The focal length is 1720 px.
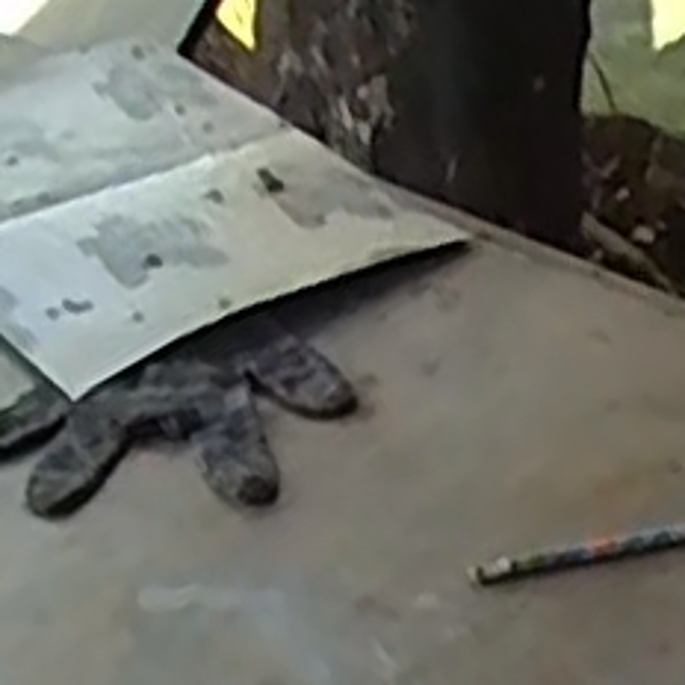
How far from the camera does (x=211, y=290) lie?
33.61 inches

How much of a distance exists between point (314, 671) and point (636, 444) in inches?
7.88

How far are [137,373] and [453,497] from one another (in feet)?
0.540

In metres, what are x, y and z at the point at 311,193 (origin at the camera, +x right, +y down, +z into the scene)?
(-0.017, -0.082, 0.961)

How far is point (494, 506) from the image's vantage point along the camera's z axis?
0.751 metres

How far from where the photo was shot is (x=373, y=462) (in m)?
0.782

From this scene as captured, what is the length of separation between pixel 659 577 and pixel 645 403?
127 millimetres

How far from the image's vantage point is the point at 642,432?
0.793 meters

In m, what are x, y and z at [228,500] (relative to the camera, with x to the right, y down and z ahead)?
(-0.050, 0.069, 0.756)

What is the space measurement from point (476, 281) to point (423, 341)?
2.40 inches

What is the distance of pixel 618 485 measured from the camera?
0.757m

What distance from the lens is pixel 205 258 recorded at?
0.880 m

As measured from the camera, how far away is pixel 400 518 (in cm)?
74.6

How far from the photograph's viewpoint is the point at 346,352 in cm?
83.9

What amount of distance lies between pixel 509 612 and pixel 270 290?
23.6 cm

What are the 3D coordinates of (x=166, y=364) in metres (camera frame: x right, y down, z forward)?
(-0.083, 0.011, 0.821)

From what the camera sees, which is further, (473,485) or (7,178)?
(7,178)

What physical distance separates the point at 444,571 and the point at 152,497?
0.136m

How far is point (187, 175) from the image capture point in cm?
98.9
